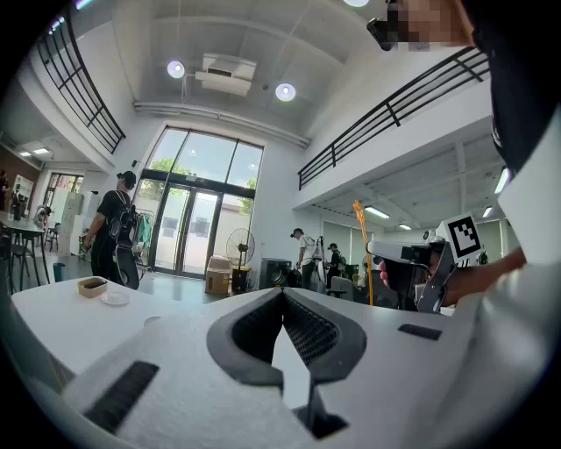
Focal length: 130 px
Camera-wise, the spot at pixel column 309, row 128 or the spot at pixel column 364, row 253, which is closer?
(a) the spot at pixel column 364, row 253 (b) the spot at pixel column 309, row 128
b

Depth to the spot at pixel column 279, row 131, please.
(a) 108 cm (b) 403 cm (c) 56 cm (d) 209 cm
b

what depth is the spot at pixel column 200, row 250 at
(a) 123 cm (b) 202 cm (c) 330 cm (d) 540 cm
c

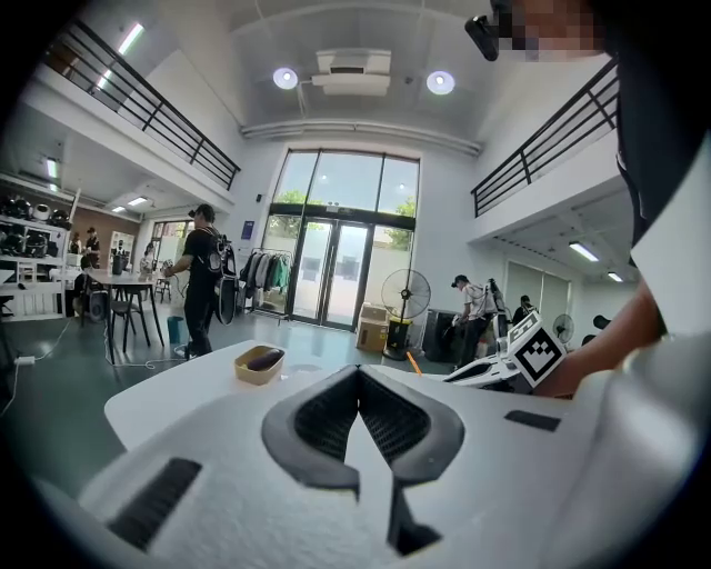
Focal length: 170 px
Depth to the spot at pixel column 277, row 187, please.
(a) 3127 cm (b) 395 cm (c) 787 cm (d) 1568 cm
b

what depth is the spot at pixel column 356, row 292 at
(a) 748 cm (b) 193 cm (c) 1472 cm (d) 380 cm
d

